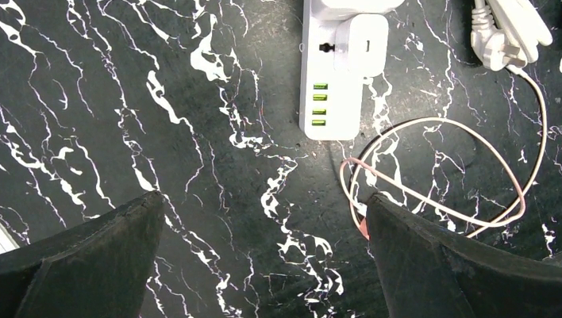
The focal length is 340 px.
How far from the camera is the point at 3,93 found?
0.976 feet

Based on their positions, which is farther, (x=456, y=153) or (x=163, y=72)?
(x=456, y=153)

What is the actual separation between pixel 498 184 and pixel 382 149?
5.29 inches

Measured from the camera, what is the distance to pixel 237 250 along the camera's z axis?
359 mm

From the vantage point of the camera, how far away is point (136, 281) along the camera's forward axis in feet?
0.39

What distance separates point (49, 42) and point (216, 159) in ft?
0.58

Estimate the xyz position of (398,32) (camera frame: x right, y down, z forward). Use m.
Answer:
(0.107, -0.116, 0.315)

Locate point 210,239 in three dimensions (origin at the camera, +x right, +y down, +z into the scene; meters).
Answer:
(-0.073, 0.084, 0.354)

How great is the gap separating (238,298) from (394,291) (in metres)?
0.29

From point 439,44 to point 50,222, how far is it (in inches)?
16.33

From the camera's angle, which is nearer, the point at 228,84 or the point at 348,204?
the point at 228,84

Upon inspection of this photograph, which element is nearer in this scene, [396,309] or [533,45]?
[396,309]

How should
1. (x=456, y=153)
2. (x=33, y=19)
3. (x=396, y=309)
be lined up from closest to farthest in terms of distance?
(x=396, y=309) → (x=33, y=19) → (x=456, y=153)

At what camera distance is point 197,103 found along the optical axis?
316 mm

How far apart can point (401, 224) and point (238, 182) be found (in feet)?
0.79

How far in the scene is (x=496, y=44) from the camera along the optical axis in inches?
11.59

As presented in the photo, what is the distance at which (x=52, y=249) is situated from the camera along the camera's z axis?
0.268 ft

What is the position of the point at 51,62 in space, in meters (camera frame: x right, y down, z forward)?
(-0.204, -0.086, 0.294)

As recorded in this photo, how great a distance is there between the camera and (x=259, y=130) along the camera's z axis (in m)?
0.33

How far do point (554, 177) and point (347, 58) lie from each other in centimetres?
28.6

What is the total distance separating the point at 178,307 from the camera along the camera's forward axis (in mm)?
372

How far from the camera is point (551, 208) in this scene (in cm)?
37.9

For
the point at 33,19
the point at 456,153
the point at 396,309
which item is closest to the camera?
the point at 396,309
